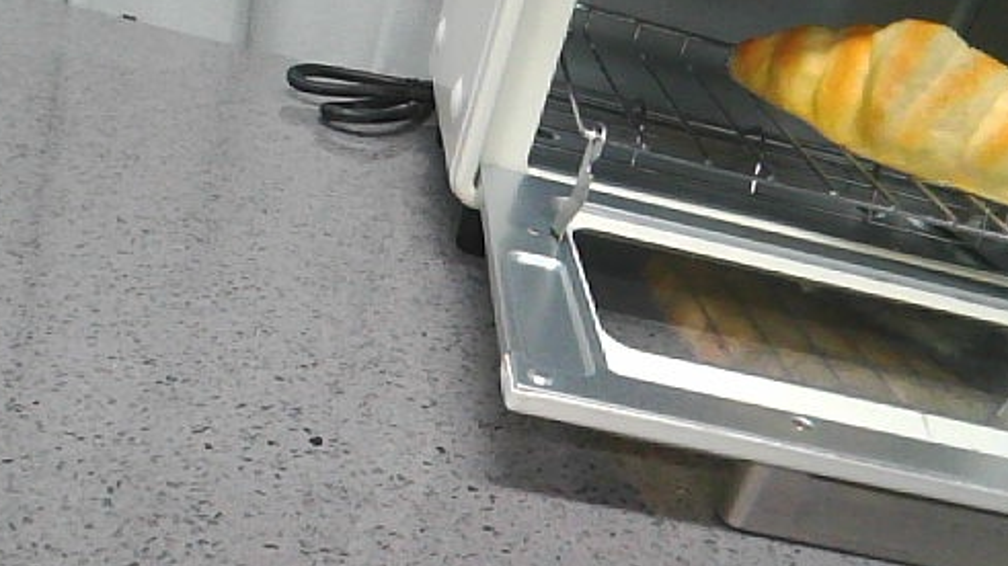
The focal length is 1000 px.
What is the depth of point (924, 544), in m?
0.29
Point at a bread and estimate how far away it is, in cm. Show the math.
Location: (906, 95)
Endpoints: (898, 167), (950, 29)
Size in the image = √((950 - 898)² + (167 - 29)²) = 147 px
Actual size ≈ 5.6 cm
Distance from the camera = focal length · actual size / size in the image = 1000 · 5.6 / 147 = 38.1 cm
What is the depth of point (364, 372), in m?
0.32
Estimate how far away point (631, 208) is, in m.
0.39
